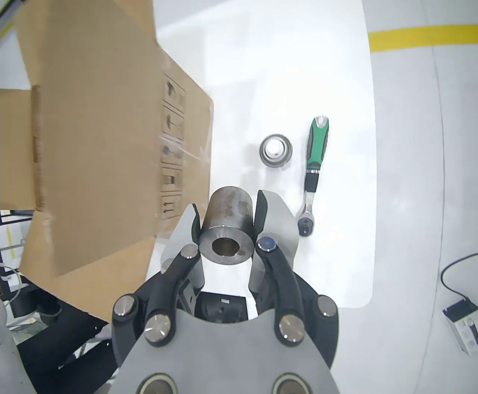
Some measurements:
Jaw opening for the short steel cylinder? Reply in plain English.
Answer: The short steel cylinder is approximately 1.2 inches in width.
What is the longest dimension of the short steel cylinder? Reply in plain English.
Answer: In the real world, the longest dimension of the short steel cylinder is about 2.1 inches.
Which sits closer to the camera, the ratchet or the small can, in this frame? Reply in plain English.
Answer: For the ratchet versus the small can, closer to the camera is the small can.
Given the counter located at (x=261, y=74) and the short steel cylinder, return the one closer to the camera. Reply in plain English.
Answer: Between the counter and the short steel cylinder, the one that comes first in depth is the short steel cylinder.
